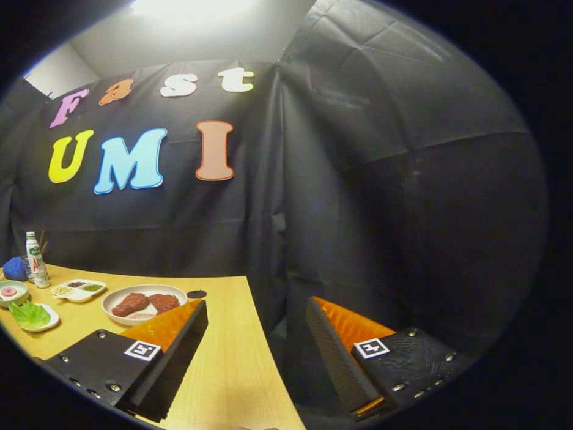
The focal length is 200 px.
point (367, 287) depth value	0.469 metres.
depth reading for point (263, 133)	0.653 metres.
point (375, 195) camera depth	0.508 metres.
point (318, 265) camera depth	0.561 metres.
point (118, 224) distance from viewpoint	0.551 metres.
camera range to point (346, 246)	0.520 metres.
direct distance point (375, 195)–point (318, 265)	0.275 metres.
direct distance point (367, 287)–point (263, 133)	0.649 metres.
